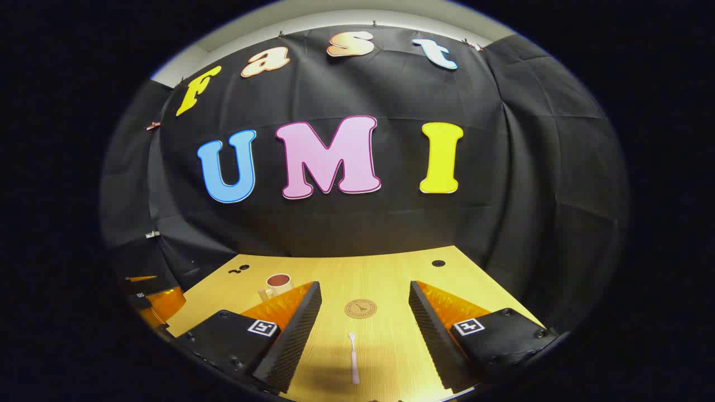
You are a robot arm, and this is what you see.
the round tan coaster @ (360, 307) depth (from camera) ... 421 mm
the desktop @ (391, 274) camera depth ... 579 mm
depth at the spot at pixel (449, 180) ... 624 mm
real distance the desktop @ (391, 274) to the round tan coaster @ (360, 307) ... 198 mm
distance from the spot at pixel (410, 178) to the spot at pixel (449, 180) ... 164 mm
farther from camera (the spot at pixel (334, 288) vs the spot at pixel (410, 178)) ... the spot at pixel (410, 178)
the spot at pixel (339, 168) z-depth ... 605 mm
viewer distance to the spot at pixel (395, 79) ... 493 mm
